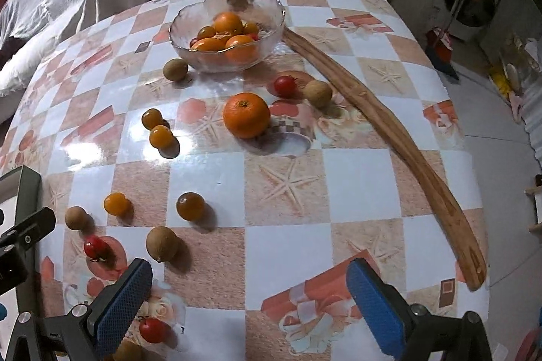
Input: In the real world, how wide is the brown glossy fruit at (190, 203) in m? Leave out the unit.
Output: 0.022
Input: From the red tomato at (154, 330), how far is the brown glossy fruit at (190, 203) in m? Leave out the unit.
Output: 0.102
